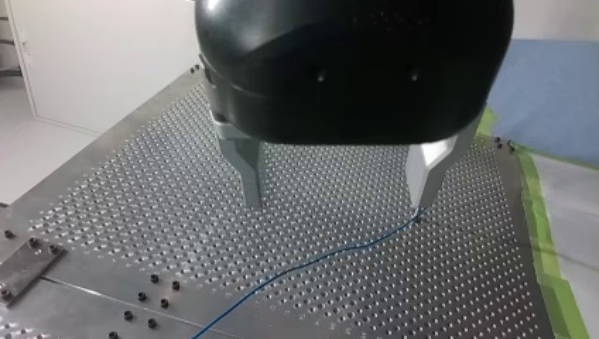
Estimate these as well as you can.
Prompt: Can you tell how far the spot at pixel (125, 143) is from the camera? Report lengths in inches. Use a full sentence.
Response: The spot at pixel (125, 143) lies at roughly 31.1 inches from the camera.

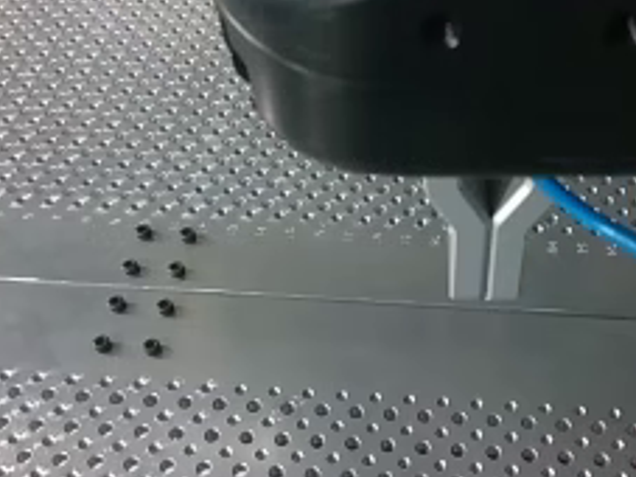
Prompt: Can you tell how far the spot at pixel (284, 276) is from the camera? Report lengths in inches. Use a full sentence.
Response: The spot at pixel (284, 276) lies at roughly 22.2 inches from the camera.

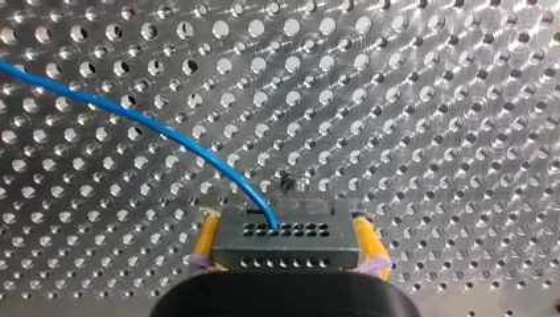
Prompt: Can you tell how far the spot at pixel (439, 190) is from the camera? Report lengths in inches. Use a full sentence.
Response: The spot at pixel (439, 190) lies at roughly 10.5 inches from the camera.

